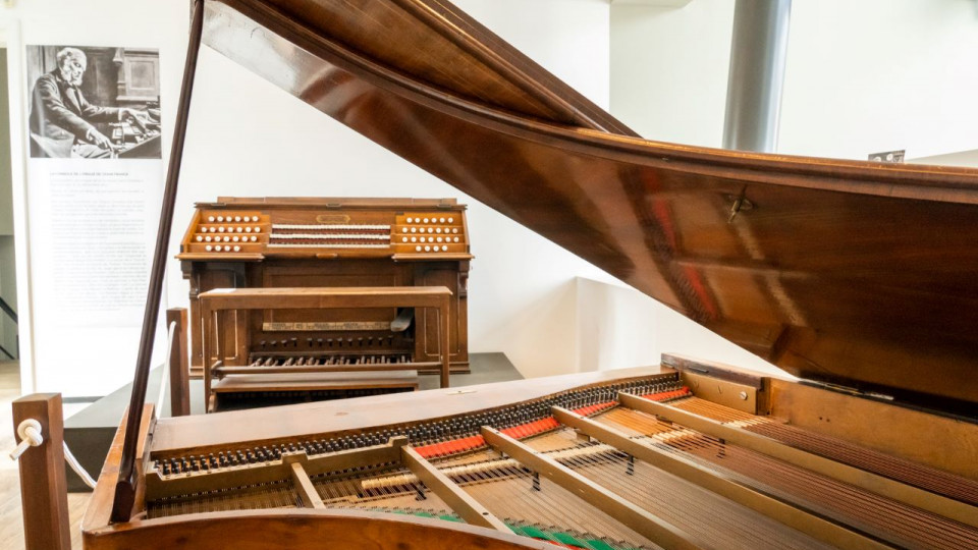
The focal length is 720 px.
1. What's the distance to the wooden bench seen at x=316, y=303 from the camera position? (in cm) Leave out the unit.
355
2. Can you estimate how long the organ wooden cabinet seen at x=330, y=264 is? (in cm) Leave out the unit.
164
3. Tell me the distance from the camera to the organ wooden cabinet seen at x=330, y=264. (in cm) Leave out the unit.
419
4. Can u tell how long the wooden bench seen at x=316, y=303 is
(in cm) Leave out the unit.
123
